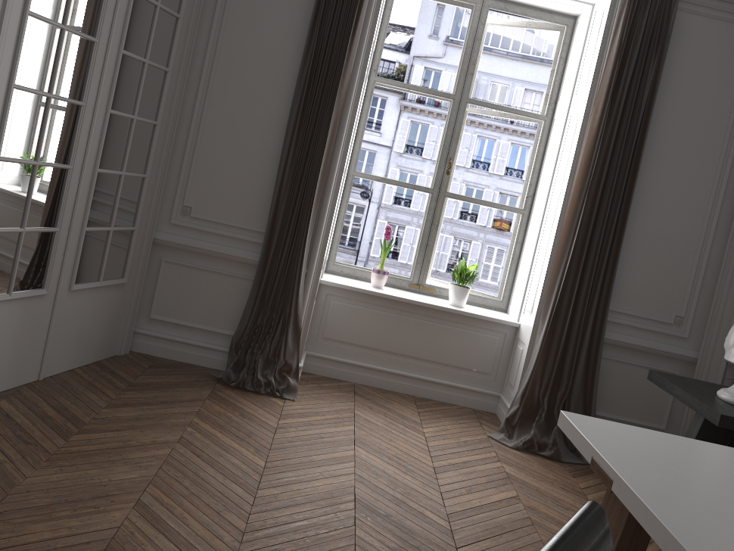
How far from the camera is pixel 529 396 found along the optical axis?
4502mm

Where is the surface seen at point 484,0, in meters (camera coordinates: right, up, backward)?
(0.89, 2.08, -4.89)

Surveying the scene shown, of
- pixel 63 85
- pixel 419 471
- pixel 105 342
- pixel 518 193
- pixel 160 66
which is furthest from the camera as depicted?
pixel 518 193

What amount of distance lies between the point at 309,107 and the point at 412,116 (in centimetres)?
377

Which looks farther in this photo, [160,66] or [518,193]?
[518,193]

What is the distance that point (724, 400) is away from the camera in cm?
348

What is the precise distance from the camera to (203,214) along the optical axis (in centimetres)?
443

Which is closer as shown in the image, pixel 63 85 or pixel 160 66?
pixel 63 85

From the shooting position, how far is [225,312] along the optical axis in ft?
14.8

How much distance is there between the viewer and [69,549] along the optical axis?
7.73 ft

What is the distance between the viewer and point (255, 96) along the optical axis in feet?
14.2

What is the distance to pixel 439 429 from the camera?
4384 mm

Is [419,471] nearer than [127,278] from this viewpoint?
Yes

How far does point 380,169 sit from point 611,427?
18.7ft

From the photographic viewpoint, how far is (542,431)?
175 inches

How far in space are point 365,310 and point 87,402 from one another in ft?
6.58

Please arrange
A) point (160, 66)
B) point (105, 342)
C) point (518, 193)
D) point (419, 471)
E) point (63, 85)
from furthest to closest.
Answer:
point (518, 193), point (105, 342), point (160, 66), point (419, 471), point (63, 85)

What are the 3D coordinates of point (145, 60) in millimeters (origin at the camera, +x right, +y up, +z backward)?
(-1277, 1239, -3765)

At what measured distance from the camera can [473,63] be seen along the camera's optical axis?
16.3 ft

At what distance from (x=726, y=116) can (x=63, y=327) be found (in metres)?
4.37

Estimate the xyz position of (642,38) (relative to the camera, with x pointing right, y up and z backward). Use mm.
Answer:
(1800, 1544, -4241)

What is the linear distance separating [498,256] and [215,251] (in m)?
4.41

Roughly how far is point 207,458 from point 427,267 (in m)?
2.45
